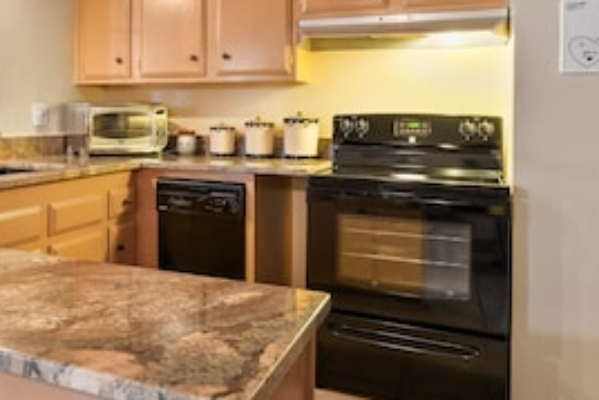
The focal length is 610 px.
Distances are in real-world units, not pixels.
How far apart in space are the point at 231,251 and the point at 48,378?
2.26 metres

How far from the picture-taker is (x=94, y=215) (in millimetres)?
2854

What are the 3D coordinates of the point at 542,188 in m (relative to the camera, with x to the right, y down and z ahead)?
(0.92, -0.07, 2.79)

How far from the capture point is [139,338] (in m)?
0.97

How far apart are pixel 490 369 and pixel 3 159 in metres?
2.46

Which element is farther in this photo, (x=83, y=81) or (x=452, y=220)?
(x=83, y=81)

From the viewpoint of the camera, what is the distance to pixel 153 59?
11.5 feet

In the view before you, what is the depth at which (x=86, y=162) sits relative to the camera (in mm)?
3059

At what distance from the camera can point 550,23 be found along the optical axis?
8.82ft

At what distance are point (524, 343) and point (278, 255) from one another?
3.70 feet

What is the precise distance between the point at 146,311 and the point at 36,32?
9.08 ft

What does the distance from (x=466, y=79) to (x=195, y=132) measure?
5.14 ft

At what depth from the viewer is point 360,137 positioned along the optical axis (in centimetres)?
322

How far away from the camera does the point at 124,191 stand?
123 inches

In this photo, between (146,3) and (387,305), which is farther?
(146,3)

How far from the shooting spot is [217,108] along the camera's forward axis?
12.5ft

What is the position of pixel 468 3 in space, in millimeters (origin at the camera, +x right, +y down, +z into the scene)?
(758, -933, 3030)

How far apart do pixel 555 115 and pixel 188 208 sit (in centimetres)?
166

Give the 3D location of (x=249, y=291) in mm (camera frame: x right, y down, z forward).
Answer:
(-110, 177, 1272)

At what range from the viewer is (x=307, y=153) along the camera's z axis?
140 inches

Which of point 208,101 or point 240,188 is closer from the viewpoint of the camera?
point 240,188
